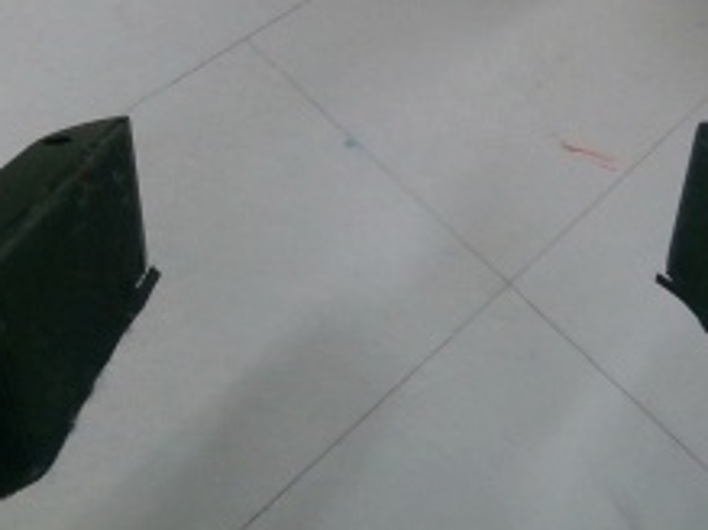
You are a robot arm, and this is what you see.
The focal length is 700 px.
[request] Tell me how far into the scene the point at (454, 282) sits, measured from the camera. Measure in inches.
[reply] It's roughly 6.0 inches from the lens.
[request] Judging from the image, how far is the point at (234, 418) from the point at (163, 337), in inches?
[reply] Just about 0.9 inches.
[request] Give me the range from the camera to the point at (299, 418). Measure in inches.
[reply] About 5.4 inches from the camera.
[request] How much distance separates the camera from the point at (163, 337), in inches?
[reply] Depth: 5.7 inches.
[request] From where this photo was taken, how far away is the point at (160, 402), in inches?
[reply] It's 5.4 inches away.
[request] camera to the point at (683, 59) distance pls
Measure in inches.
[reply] Roughly 7.2 inches from the viewpoint.
